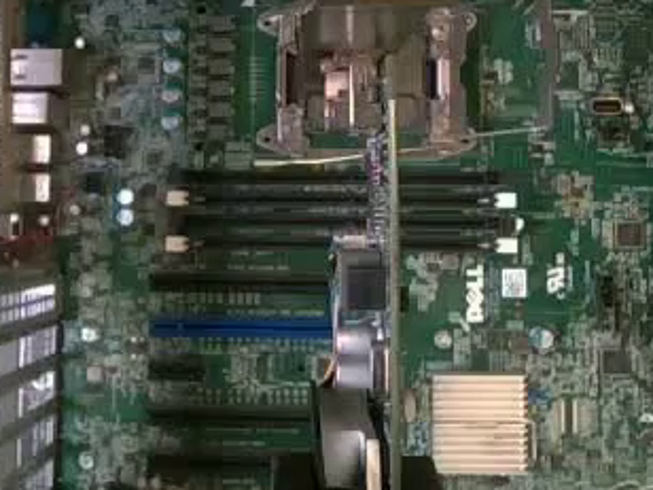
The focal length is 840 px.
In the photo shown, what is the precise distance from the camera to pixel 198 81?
1.275 ft

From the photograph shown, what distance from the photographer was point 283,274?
1.277ft

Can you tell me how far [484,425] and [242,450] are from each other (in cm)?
11.0

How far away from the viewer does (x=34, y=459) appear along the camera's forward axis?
1.206 ft

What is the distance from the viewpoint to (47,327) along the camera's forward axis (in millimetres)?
374

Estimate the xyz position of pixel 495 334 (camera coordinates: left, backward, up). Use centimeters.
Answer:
(-7.6, -38.6, -3.9)

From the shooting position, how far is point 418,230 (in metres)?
0.386

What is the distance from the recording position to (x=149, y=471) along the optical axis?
390 mm

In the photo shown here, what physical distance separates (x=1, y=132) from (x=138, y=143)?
2.51 inches

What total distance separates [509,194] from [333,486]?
0.838ft

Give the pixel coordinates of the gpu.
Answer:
(367, 278)

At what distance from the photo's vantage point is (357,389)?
15.3cm

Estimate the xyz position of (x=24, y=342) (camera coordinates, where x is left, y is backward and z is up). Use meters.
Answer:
(0.126, -0.346, -0.040)

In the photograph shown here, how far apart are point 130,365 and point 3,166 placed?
0.109m

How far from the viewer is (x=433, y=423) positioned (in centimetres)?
38.6
